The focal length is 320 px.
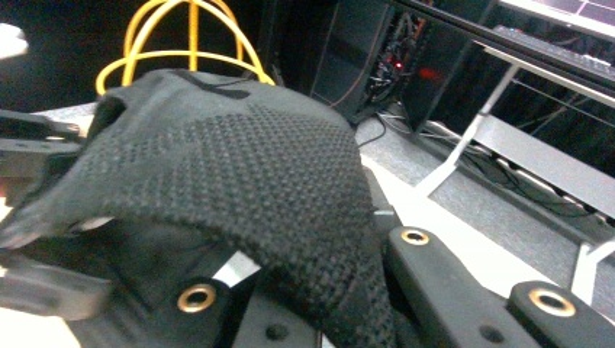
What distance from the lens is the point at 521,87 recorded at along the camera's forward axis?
165.6 cm

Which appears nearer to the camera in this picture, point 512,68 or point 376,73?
point 512,68

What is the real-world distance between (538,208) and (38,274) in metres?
2.12

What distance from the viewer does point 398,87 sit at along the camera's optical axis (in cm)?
207.4

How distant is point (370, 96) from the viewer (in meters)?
1.90

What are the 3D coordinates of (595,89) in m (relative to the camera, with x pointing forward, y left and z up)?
(0.841, -0.774, 0.227)

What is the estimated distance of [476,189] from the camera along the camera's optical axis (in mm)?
1735

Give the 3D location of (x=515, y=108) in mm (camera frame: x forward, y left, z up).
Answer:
(1709, -1139, 358)

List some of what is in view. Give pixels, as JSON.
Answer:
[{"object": "stand", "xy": [193, 35]}]

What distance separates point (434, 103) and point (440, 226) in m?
1.29

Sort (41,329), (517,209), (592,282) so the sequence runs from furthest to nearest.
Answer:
(517,209) > (592,282) > (41,329)

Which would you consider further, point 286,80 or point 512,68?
point 286,80

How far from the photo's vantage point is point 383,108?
6.853 feet

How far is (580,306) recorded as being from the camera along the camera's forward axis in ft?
0.18

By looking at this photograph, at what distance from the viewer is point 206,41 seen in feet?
4.65

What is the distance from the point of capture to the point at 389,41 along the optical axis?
1.84 metres

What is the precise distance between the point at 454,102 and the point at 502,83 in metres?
0.57

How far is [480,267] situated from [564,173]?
1.34 m
